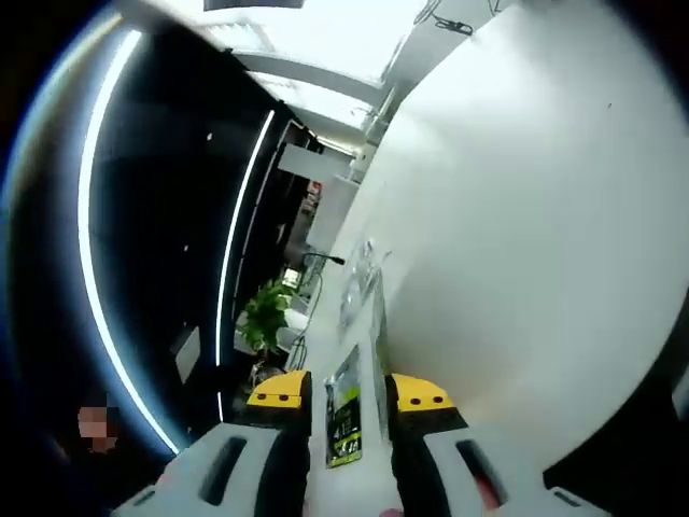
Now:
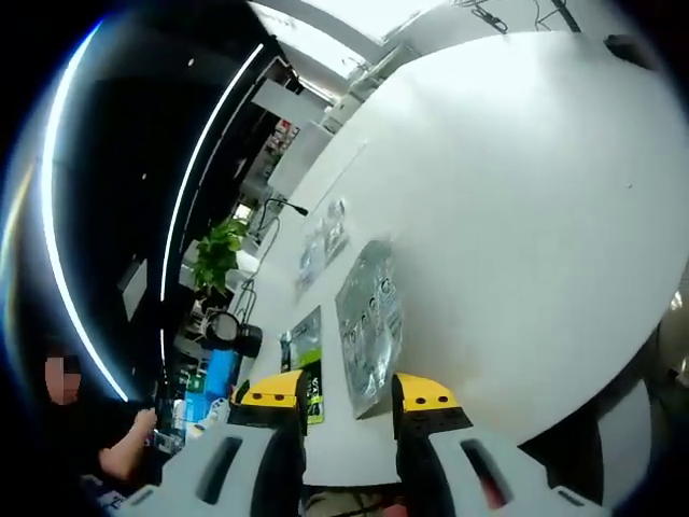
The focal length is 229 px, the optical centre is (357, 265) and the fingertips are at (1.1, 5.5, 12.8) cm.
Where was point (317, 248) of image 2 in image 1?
[353, 290]
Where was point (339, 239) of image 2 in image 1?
[370, 276]
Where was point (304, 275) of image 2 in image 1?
[343, 318]
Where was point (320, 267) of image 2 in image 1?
[357, 307]
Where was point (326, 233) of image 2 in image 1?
[360, 274]
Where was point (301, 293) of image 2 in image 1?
[343, 336]
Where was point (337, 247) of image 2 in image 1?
[369, 283]
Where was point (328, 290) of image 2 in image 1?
[364, 326]
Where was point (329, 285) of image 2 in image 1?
[365, 322]
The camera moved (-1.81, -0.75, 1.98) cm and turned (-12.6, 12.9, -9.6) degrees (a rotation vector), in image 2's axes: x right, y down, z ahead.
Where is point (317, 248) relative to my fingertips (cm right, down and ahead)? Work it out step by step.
Same point in image 1: (353, 290)
Lens distortion: too large to triangulate
Estimated depth ~ 30.5 cm
Right of the camera = (x - centre x) * depth / focal length = (317 - 357) * 30.5 / 229 = -5.3 cm
Down from the camera = (y - centre y) * depth / focal length = (248 - 265) * 30.5 / 229 = -2.3 cm
Offset = (right, down, depth) - fingertips = (-5.3, -2.3, 30.5) - (1.1, 5.5, 12.8) = (-6.4, -7.8, 17.7) cm
Is that point where the fingertips would close? no
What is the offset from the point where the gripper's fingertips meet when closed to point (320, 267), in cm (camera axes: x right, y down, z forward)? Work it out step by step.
Same point in image 1: (357, 307)
Lens distortion: too large to triangulate
Estimated depth ~ 26.8 cm
Right of the camera = (x - centre x) * depth / focal length = (320 - 357) * 26.8 / 229 = -4.3 cm
Down from the camera = (y - centre y) * depth / focal length = (267 - 265) * 26.8 / 229 = 0.2 cm
Offset = (right, down, depth) - fingertips = (-4.3, 0.2, 26.8) - (1.1, 5.5, 12.8) = (-5.4, -5.3, 14.0) cm
Is that point where the fingertips would close? no
